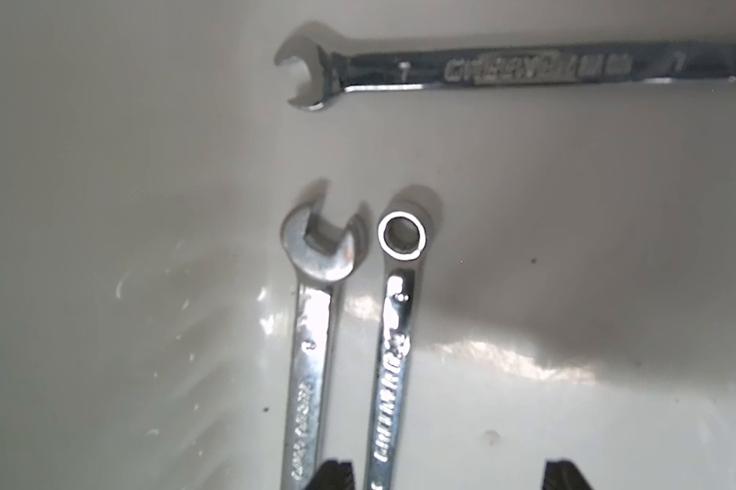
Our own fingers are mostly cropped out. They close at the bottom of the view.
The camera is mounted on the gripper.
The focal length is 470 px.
Query: How far away from the fingertips is the small silver wrench located at x=324, y=260?
A) 3.6cm
B) 5.4cm
Result: B) 5.4cm
